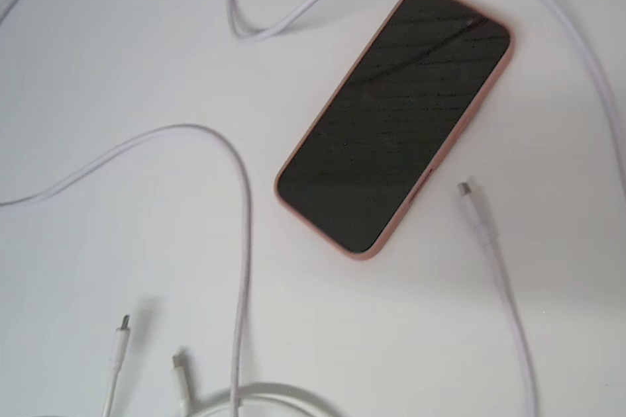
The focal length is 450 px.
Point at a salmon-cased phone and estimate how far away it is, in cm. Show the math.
Location: (395, 120)
Edge pixels: (315, 230), (472, 6)
Span in pixels = √((472 - 315)² + (230 - 6)²) = 274 px
Real span ≈ 15.6 cm
Distance = focal length · real span / span in pixels = 450 · 15.6 / 274 = 25.6 cm
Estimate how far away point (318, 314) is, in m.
0.252
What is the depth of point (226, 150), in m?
0.289
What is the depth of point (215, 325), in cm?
26.4
